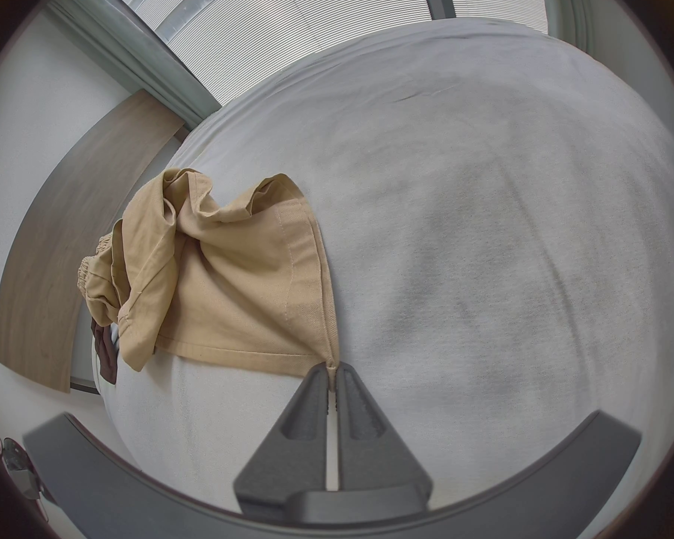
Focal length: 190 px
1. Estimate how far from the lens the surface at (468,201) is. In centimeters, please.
9.3 cm
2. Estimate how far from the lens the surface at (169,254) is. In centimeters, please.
13.6 cm
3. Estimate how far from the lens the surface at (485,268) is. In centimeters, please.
7.9 cm
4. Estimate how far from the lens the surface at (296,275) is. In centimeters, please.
11.6 cm
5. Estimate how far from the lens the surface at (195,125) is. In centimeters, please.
84.1 cm
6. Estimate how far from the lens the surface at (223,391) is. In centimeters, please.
11.6 cm
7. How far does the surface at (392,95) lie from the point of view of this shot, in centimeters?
16.1 cm
